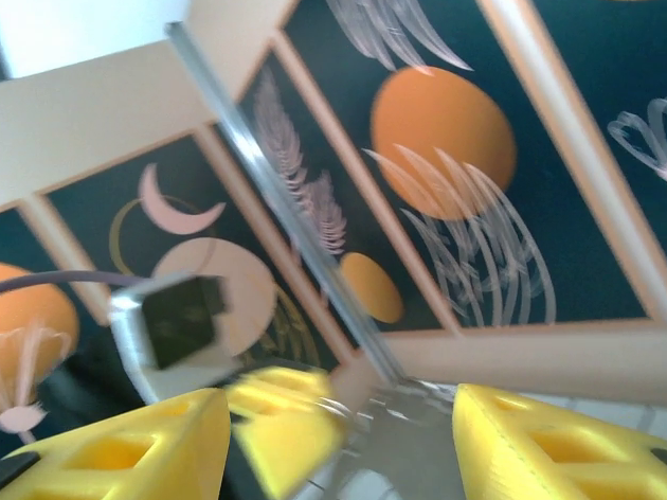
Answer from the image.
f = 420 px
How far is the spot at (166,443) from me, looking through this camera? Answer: About 6.6 cm
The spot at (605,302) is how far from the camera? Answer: About 52.8 cm
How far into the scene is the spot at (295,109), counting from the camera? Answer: About 77.8 cm
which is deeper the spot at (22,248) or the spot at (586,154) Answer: The spot at (22,248)
